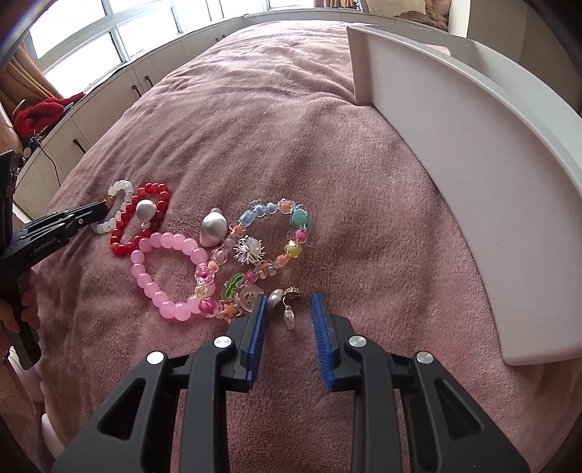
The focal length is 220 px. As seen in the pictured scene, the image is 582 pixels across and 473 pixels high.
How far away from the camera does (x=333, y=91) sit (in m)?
0.221

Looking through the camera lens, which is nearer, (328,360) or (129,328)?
(328,360)

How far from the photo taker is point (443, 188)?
13.1cm

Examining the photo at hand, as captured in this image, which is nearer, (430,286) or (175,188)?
(430,286)

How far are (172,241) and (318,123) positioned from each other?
0.159 metres

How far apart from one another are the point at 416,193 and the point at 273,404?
0.162 meters

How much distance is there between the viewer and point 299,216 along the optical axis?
0.463 ft

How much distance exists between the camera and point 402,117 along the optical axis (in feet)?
0.503

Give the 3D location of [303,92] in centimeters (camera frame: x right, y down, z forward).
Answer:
(1.6, -18.2, 22.9)

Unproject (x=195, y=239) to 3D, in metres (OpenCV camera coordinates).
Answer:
(-0.069, -0.002, 0.152)

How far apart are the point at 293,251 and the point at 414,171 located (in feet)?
0.380

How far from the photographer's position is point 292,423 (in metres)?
0.087

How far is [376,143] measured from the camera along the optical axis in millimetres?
168

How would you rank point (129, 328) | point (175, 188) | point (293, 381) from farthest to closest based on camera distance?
point (175, 188)
point (129, 328)
point (293, 381)

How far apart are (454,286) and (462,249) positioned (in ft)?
0.094

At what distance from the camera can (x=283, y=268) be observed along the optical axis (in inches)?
5.17

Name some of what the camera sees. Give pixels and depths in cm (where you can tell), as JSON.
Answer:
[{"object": "multicolored charm bracelet", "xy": [268, 239]}, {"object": "white tray", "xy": [454, 152], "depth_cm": 10.1}, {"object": "small pearl drop earring", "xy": [289, 319], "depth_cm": 11.5}]

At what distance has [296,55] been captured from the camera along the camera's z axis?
0.277 meters
